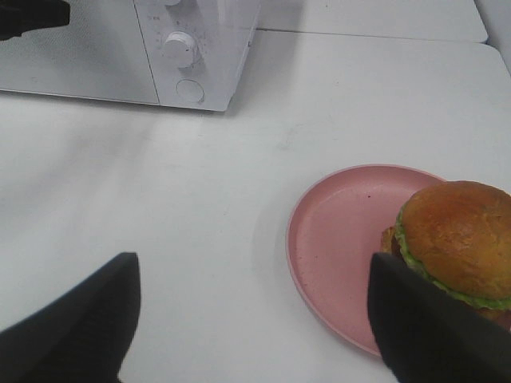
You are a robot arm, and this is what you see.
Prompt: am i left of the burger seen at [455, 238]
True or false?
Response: true

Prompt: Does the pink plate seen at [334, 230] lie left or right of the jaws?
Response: That's right.

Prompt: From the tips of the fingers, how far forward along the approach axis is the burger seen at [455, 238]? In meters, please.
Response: I'd say 0.165 meters.

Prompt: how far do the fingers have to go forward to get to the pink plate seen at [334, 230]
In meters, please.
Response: Around 0.261 meters to go.

